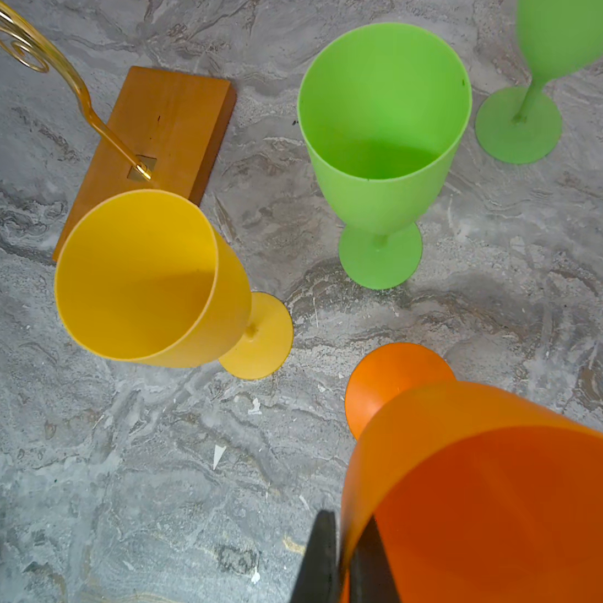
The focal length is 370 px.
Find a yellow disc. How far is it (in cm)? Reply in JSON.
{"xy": [260, 352], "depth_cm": 33.2}
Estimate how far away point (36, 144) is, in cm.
42.4
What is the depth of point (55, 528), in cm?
32.9
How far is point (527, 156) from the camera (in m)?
0.33
